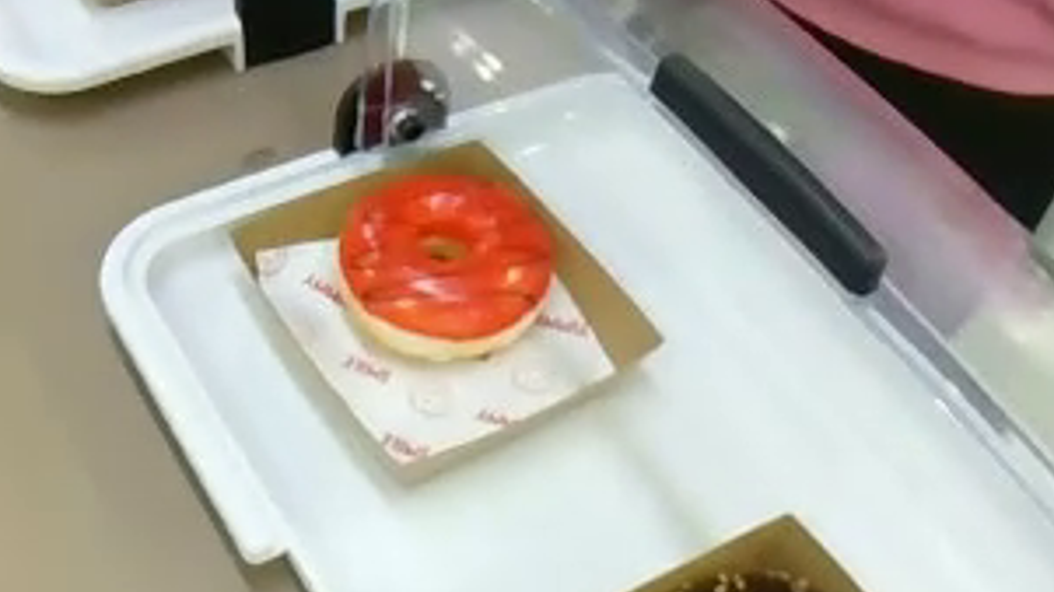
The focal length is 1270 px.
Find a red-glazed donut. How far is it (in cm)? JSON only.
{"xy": [442, 250], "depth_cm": 52.9}
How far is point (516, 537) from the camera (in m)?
0.48
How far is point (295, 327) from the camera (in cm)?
53.3
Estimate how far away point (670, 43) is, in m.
0.39
